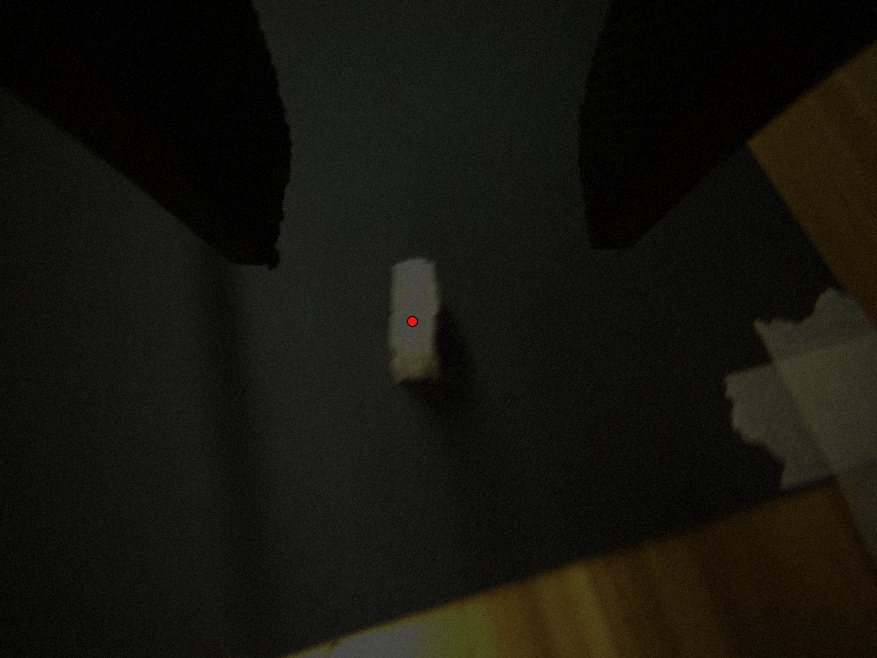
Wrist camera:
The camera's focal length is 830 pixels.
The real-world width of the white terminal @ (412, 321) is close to 14 mm.
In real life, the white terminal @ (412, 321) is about 37 mm long.
